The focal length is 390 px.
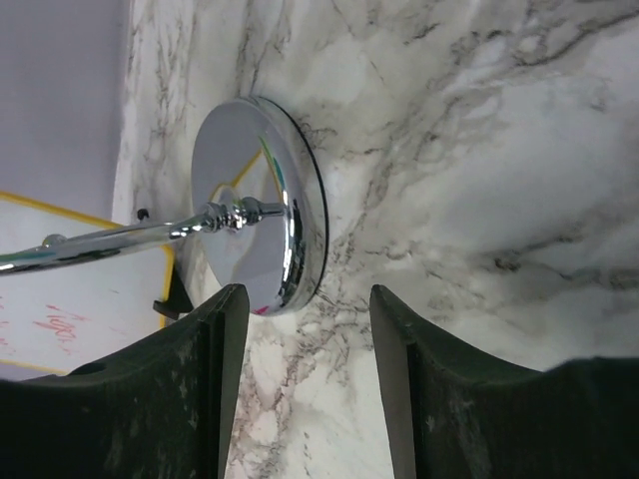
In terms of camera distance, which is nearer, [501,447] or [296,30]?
[501,447]

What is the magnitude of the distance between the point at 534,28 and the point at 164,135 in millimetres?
358

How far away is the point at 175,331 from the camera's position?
0.10 m

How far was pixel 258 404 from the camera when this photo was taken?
349mm

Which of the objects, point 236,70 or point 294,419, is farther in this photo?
point 294,419

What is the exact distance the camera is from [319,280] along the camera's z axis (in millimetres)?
233

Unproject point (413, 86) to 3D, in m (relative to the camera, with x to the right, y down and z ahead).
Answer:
(0.037, -0.064, 0.159)

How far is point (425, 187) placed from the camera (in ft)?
0.54

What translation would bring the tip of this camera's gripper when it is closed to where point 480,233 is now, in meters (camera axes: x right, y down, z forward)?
(0.066, -0.023, 0.000)

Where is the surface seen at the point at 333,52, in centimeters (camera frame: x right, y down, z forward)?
(0.6, -9.2, 18.9)

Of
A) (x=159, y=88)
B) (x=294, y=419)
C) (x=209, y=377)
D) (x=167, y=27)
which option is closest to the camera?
(x=209, y=377)

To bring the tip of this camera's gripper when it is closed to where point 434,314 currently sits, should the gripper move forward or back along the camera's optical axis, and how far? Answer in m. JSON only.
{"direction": "forward", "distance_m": 0.025}

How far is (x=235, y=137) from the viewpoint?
0.789 feet

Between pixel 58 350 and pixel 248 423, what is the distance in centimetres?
31.7

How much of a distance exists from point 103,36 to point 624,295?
50.9cm

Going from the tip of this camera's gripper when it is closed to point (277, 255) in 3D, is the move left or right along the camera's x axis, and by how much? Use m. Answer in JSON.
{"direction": "left", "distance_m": 0.021}

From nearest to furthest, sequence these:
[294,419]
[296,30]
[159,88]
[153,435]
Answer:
[153,435], [296,30], [294,419], [159,88]

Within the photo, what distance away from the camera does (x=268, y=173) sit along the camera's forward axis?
0.22 metres

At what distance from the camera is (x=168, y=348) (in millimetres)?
84

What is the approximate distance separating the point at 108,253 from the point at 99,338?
0.38 m

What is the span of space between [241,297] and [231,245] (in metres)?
0.14

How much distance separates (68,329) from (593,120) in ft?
1.82

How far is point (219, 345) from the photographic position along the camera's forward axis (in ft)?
0.34

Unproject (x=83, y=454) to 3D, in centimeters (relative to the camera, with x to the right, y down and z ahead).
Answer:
(-3.3, 2.9, 5.3)

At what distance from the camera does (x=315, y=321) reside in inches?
9.85

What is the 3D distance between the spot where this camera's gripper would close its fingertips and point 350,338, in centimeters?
8.7

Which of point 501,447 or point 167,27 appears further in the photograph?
point 167,27
